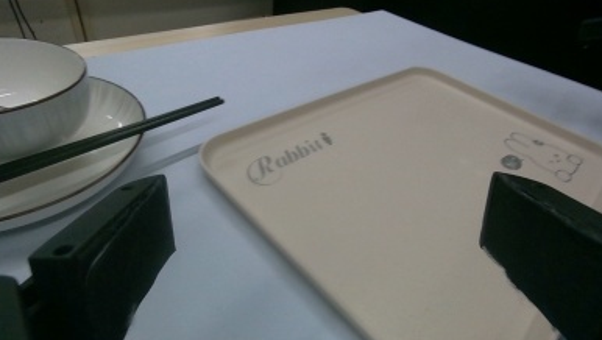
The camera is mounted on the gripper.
<question>Pick the farther one: the surface at 250,247 or the surface at 289,325.</question>
<answer>surface at 250,247</answer>
<question>How far away from the viewer does the surface at 181,304 sit (millimeters)? Number only.</question>
<answer>191</answer>
<question>Distance of the surface at 548,56 from the lens (millimeters)? Number only.</question>
<answer>814</answer>
<question>please estimate depth for the surface at 332,223
(Unit: millimeters) Number only.</question>
<answer>253</answer>
